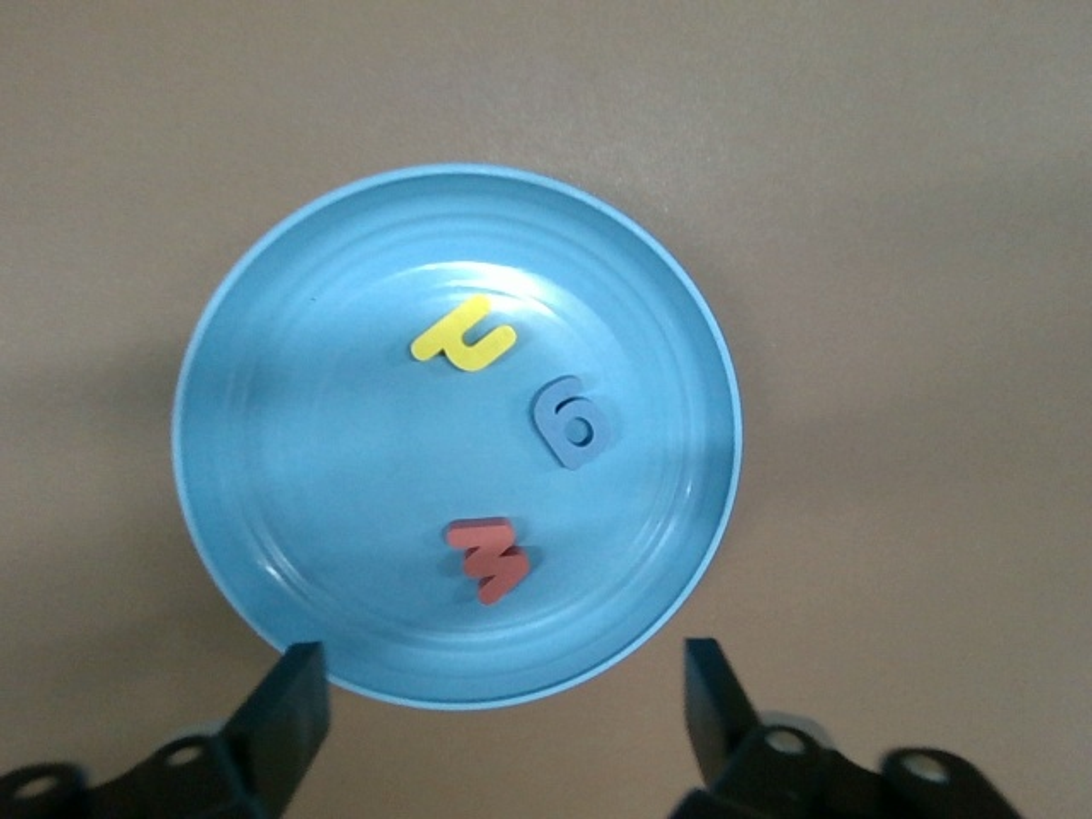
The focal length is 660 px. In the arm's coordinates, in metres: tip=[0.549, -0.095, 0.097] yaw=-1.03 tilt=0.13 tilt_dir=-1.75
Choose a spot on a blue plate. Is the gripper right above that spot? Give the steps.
Blue plate: pixel (331, 451)
Where the gripper would land: (496, 522)
Gap right in the image ≈ -0.060 m
Gap up in the image ≈ 0.029 m
Image right, in the arm's axes = (cos(yaw), sin(yaw)) = (cos(-1.03), sin(-1.03)) = (0.515, -0.857)
Image up, in the arm's axes = (-sin(yaw), cos(yaw)) = (0.857, 0.515)
Move = gap right × image right + gap up × image up = -0.060 × (0.515, -0.857) + 0.029 × (0.857, 0.515) = (-0.006, 0.066) m
Goal = tip + move = (0.549, -0.095) + (-0.006, 0.066) = (0.543, -0.029) m
Distance to move = √((-0.006)² + 0.066²) = 0.066 m
Lined up (within 0.02 m)? 0.066 ≥ 0.02, so no
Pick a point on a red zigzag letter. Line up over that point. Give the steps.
Red zigzag letter: pixel (495, 558)
Where the gripper would land: (496, 522)
Gap right in the image ≈ -0.001 m
Gap up in the image ≈ -0.015 m
Image right, in the arm's axes = (cos(yaw), sin(yaw)) = (cos(-1.03), sin(-1.03)) = (0.515, -0.857)
Image up, in the arm's axes = (-sin(yaw), cos(yaw)) = (0.857, 0.515)
Move = gap right × image right + gap up × image up = -0.001 × (0.515, -0.857) + (-0.015) × (0.857, 0.515) = (-0.013, -0.007) m
Goal = tip + move = (0.549, -0.095) + (-0.013, -0.007) = (0.536, -0.102) m
Distance to move = √((-0.013)² + (-0.007)²) = 0.015 m
Lined up before moving (within 0.02 m)? 0.015 < 0.02, so yes
